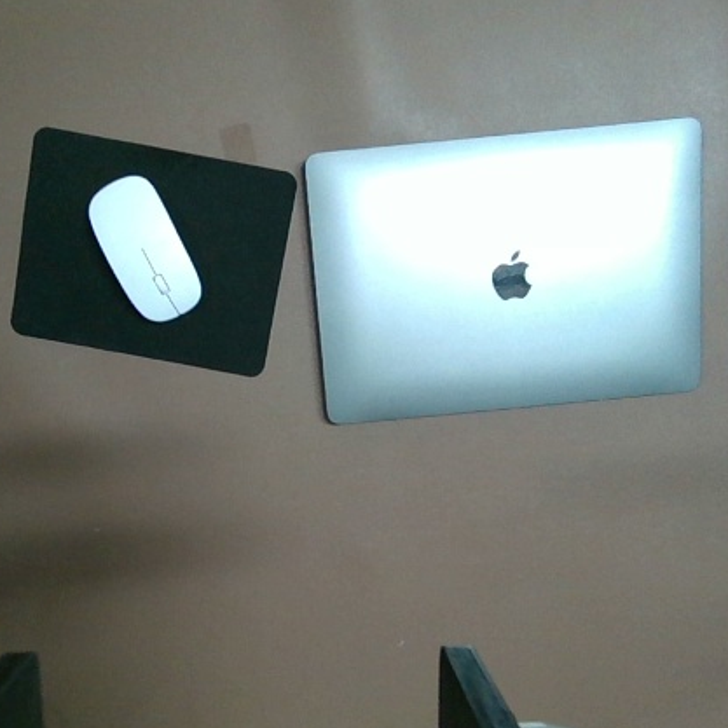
Measured along its longest side, the laptop is about 11.9 inches.
The laptop has a width of 8.2 inches.
